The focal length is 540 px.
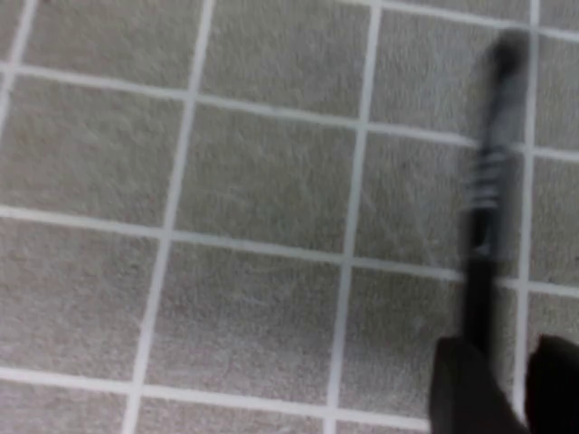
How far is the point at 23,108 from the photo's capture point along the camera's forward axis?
14.5 cm

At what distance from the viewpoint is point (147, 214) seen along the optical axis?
13.9cm

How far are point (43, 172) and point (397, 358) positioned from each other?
0.331ft

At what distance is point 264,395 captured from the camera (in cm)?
13.0

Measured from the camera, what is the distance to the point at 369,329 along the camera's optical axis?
0.134 meters

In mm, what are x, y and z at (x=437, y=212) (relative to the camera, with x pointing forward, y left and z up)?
(141, -40, 3)

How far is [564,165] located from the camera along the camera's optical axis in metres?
0.145

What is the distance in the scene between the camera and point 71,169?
14.1 cm

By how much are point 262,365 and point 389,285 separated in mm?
37

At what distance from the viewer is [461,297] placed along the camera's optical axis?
5.38 inches

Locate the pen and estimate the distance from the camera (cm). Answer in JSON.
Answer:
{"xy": [488, 203], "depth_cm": 14.2}

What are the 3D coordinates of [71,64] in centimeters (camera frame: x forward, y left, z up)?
(14.8, 5.7, 4.3)

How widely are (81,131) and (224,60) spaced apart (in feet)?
0.140

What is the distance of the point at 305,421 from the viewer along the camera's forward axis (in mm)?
129

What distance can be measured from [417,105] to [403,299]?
2.08 inches
